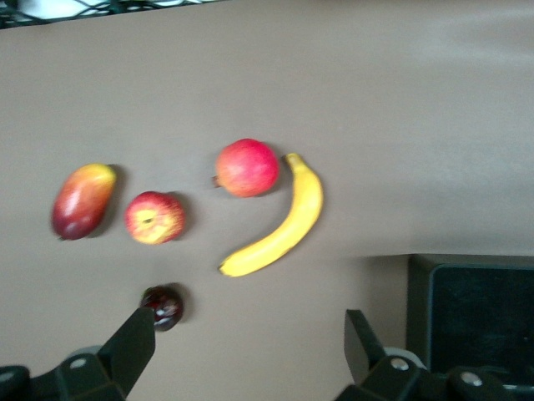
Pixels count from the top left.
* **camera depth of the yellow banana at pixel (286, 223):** 42.6 centimeters.
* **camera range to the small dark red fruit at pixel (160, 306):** 43.3 centimeters.
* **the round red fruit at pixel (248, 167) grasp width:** 8.0 centimeters.
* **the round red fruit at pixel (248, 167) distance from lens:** 39.1 centimeters.
